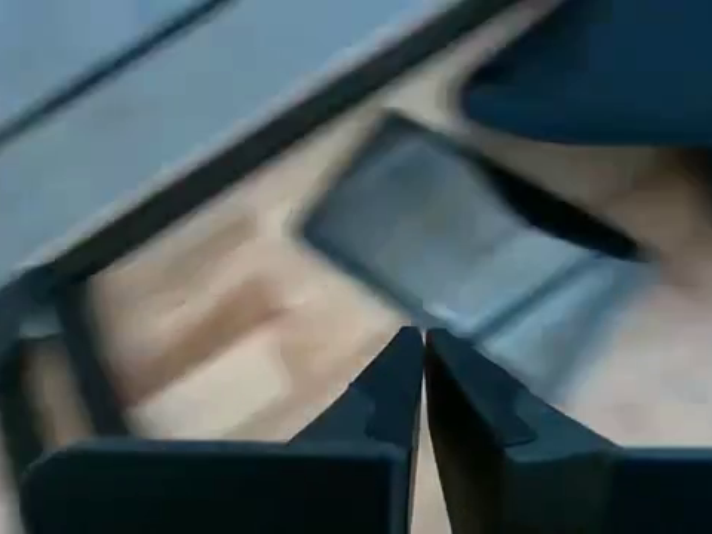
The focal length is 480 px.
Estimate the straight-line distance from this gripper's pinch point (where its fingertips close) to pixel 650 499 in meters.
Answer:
0.075

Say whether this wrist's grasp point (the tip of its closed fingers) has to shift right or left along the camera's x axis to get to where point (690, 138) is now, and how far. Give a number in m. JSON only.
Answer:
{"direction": "right", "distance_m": 0.124}

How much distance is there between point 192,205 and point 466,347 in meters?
0.284

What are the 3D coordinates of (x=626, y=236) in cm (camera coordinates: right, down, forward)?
(15.1, -1.7, 26.0)

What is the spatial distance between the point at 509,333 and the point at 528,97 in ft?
0.409

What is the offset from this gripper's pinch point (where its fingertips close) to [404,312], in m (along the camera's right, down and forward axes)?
(0.013, 0.006, 0.169)

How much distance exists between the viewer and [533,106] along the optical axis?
237mm

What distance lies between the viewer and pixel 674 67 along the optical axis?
0.194 m

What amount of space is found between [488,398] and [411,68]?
0.295 m

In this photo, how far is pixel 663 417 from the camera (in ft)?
0.759

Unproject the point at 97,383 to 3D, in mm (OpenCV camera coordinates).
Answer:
(-156, 71, 296)

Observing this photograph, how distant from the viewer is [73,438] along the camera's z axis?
29.8 centimetres

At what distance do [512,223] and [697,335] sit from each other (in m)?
0.112

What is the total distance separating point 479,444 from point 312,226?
0.247m

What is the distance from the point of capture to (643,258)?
25.5cm

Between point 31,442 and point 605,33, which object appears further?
point 31,442

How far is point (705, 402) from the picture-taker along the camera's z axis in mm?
228

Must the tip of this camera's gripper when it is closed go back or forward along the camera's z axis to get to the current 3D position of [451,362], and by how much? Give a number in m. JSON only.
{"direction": "back", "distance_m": 0.024}

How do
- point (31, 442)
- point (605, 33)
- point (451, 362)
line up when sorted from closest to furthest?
1. point (451, 362)
2. point (605, 33)
3. point (31, 442)

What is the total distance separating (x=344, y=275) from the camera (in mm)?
294

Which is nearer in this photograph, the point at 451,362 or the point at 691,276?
the point at 451,362

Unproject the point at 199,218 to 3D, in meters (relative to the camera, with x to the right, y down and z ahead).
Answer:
(-0.106, -0.033, 0.333)

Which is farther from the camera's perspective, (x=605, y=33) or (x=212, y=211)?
(x=212, y=211)

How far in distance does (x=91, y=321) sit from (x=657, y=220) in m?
0.349

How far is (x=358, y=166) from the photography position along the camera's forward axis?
0.308m

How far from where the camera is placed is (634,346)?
0.244 metres

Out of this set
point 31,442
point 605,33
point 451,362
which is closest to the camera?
point 451,362
